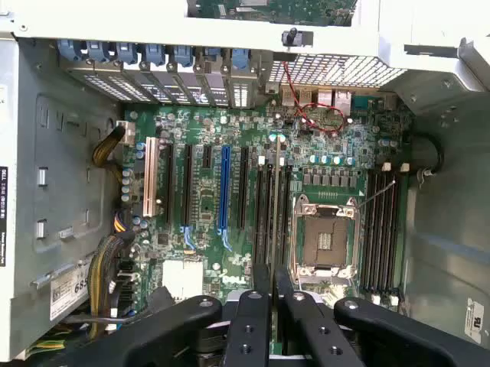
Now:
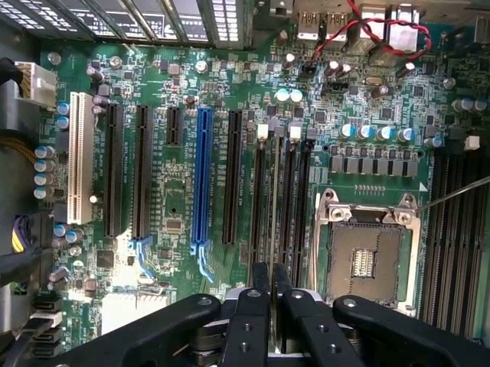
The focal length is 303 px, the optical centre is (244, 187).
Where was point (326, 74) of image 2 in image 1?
[300, 124]
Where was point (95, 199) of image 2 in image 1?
[159, 201]
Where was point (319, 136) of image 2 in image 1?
[296, 162]
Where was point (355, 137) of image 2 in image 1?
[318, 162]
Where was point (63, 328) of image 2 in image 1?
[136, 283]
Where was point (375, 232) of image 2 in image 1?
[332, 221]
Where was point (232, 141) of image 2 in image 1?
[243, 166]
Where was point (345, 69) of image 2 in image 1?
[311, 121]
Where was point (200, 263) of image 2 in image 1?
[223, 240]
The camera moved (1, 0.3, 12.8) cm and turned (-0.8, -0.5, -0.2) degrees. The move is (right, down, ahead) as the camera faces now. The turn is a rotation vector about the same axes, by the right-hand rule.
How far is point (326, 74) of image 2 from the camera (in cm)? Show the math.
Same point in image 1: (300, 124)
Lens distortion: small
Corrected for the turn = (300, 124) rotated by (0.8, 0.5, 0.2) degrees = (303, 120)
Parallax in y = 120 - 74 = 46 px
Pixels from centre = 120 - 187 = -67 px
Depth = (focal length × move down - pixels from centre × move ahead) / parallax = (303 × 0.3 - (-67) × 12.8) / 46 = (90.9 - (-857.6)) / 46 = 948.5 / 46 = 20.6 cm
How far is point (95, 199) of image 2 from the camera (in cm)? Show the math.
Same point in image 1: (159, 201)
Lens distortion: small
Corrected for the turn = (159, 201) rotated by (0.8, 0.5, 0.2) degrees = (162, 196)
Parallax in x = 162 - 95 = 67 px
Pixels from centre = 162 - 244 = -82 px
Depth = (focal length × move right - pixels from centre × move ahead) / parallax = (303 × 1 - (-82) × 12.8) / 67 = (303 - (-1049.6)) / 67 = 1352.6 / 67 = 20.2 cm
